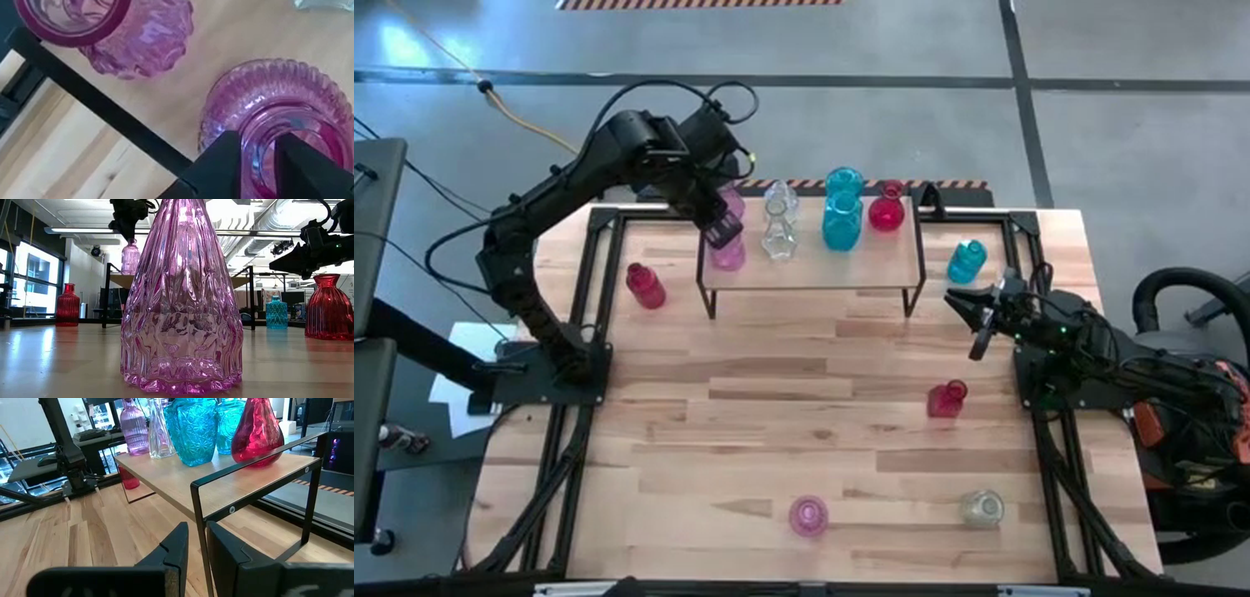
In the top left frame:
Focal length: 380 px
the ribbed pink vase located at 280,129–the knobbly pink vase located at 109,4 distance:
65 millimetres
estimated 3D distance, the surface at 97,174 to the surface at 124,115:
211 millimetres
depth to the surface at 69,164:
400 millimetres
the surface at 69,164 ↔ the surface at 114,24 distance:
305 millimetres
